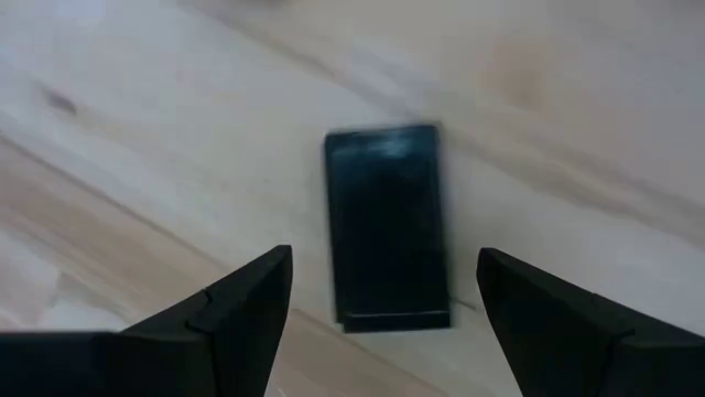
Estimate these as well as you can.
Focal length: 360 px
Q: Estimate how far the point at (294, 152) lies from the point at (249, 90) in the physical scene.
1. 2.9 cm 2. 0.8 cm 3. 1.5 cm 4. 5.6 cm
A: 1
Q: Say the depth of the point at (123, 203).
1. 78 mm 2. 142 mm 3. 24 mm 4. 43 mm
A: 2
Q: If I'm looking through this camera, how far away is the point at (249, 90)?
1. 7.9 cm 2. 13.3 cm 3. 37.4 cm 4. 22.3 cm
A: 2
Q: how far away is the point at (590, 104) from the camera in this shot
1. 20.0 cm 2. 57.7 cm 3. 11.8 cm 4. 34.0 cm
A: 3
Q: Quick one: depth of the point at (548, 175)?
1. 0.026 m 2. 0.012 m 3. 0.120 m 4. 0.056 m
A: 3
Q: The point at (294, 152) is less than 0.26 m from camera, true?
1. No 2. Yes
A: 2
